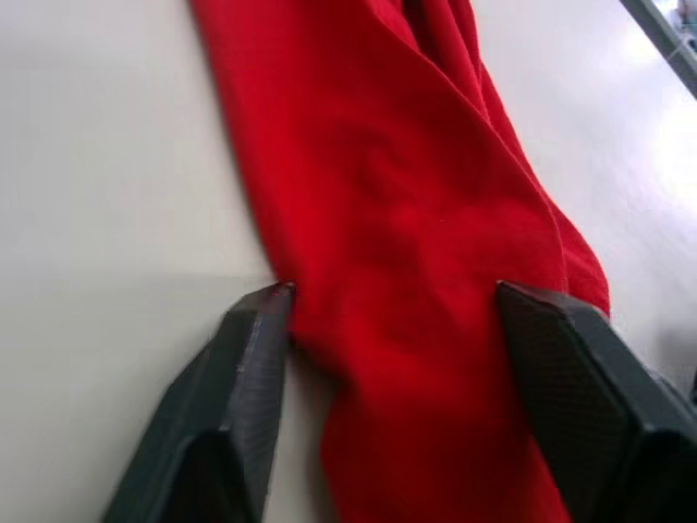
Estimate how far from the lens the spot at (457, 278) is.
(A) 0.213 m
(B) 0.466 m
(C) 0.097 m
(D) 1.021 m
Answer:
C
How much is the distance from the spot at (550, 357) to the spot at (278, 364)?
(A) 0.229 m
(B) 0.047 m
(C) 0.104 m
Answer:
B
How far is the spot at (278, 364) from me, looking through this camera?
(A) 0.238 m
(B) 0.077 m
(C) 0.136 m
(D) 0.417 m
Answer:
B
Estimate, in the real 3D scene, the distance from the spot at (440, 477) to the spot at (343, 296).
(A) 0.040 m
(B) 0.187 m
(C) 0.018 m
(D) 0.086 m
Answer:
A
how about the spot at (343, 296), is it farther than 0.18 m from the camera
(A) Yes
(B) No
Answer:
B
